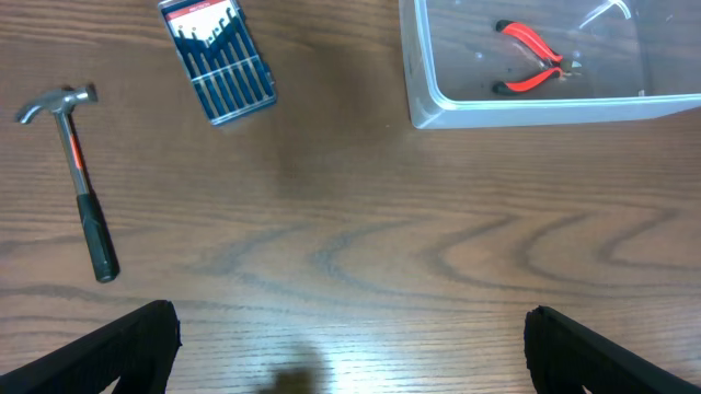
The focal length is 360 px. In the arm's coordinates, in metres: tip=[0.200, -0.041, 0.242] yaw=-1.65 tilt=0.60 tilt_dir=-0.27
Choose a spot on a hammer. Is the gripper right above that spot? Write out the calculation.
Hammer: pixel (59, 100)
Where the gripper would land: (317, 267)
Offset right in the image ≈ -0.243 m
Offset up in the image ≈ 0.153 m
Image right, in the arm's axes = (cos(yaw), sin(yaw)) = (cos(-1.65), sin(-1.65)) = (-0.079, -0.997)
Image up, in the arm's axes = (-sin(yaw), cos(yaw)) = (0.997, -0.079)
Move = offset right × image right + offset up × image up = -0.243 × (-0.079, -0.997) + 0.153 × (0.997, -0.079) = (0.172, 0.230) m
New position = tip + move = (0.200, -0.041) + (0.172, 0.230) = (0.372, 0.189) m
Length of the move = √(0.172² + 0.230²) = 0.287 m
Lined up (within 0.02 m)? 0.287 ≥ 0.02, so no
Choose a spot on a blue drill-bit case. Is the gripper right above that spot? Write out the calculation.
Blue drill-bit case: pixel (230, 74)
Where the gripper would land: (317, 267)
Offset right in the image ≈ -0.089 m
Offset up in the image ≈ 0.186 m
Image right, in the arm's axes = (cos(yaw), sin(yaw)) = (cos(-1.65), sin(-1.65)) = (-0.079, -0.997)
Image up, in the arm's axes = (-sin(yaw), cos(yaw)) = (0.997, -0.079)
Move = offset right × image right + offset up × image up = -0.089 × (-0.079, -0.997) + 0.186 × (0.997, -0.079) = (0.192, 0.074) m
New position = tip + move = (0.200, -0.041) + (0.192, 0.074) = (0.392, 0.033) m
Length of the move = √(0.192² + 0.074²) = 0.206 m
Lined up (within 0.02 m)? 0.206 ≥ 0.02, so no
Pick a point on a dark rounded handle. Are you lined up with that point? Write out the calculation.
Dark rounded handle: pixel (105, 266)
Where the gripper would land: (317, 267)
Offset right in the image ≈ -0.190 m
Offset up in the image ≈ 0.001 m
Image right, in the arm's axes = (cos(yaw), sin(yaw)) = (cos(-1.65), sin(-1.65)) = (-0.079, -0.997)
Image up, in the arm's axes = (-sin(yaw), cos(yaw)) = (0.997, -0.079)
Move = offset right × image right + offset up × image up = -0.190 × (-0.079, -0.997) + 0.001 × (0.997, -0.079) = (0.016, 0.189) m
New position = tip + move = (0.200, -0.041) + (0.016, 0.189) = (0.216, 0.148) m
Length of the move = √(0.016² + 0.189²) = 0.190 m
Lined up (within 0.02 m)? 0.190 ≥ 0.02, so no
